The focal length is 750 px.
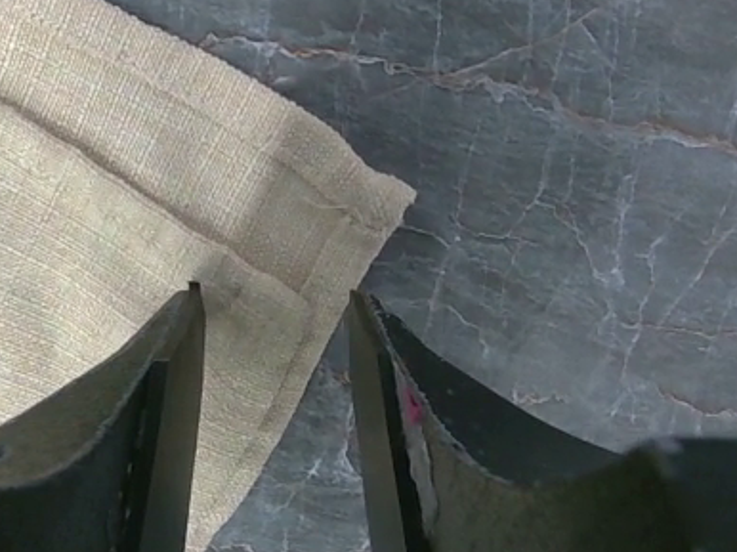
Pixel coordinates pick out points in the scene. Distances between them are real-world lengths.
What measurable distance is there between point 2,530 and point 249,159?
0.105 m

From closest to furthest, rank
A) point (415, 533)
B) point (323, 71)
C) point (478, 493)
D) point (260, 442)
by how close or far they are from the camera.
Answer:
point (478, 493)
point (415, 533)
point (323, 71)
point (260, 442)

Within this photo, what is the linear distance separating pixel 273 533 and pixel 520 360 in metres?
0.068

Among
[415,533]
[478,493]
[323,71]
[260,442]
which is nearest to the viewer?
[478,493]

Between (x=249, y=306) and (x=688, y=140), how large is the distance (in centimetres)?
9.5

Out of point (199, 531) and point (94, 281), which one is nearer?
point (94, 281)

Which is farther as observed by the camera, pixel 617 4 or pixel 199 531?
pixel 199 531

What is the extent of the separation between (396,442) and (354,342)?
4.6cm

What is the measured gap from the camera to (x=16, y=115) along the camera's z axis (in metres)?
0.133

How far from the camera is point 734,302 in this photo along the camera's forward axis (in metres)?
0.171

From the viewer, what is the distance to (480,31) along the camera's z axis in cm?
14.3

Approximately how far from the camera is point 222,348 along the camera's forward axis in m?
0.155

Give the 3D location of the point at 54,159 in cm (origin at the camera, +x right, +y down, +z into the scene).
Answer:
(-6.1, -2.2, 13.7)

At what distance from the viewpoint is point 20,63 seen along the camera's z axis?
5.13 inches

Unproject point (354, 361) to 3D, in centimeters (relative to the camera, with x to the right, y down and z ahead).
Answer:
(-0.3, 1.5, 13.7)

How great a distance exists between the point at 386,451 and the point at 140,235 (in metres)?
0.073

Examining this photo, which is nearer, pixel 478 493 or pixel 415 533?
pixel 478 493

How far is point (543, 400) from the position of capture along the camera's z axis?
0.565 feet

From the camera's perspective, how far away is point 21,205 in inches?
5.48

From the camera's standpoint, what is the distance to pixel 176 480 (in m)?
0.110

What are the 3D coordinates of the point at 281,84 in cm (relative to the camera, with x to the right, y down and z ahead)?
(-1.7, -3.7, 14.0)

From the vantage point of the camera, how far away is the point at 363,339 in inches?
4.83
